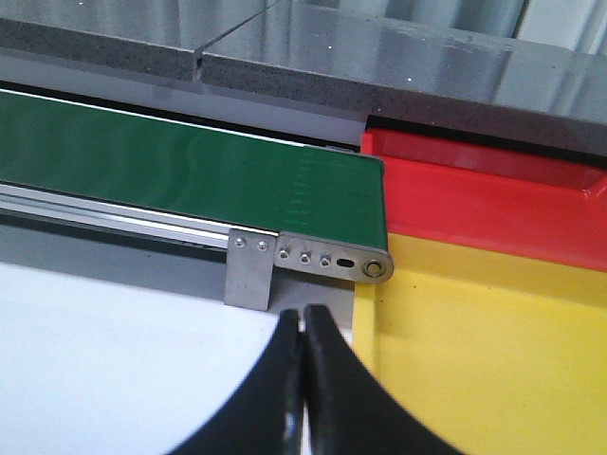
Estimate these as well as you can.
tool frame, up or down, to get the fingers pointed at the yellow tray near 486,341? down
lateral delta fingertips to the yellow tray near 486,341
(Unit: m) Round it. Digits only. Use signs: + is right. 0.13
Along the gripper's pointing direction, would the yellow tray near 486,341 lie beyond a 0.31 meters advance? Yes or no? no
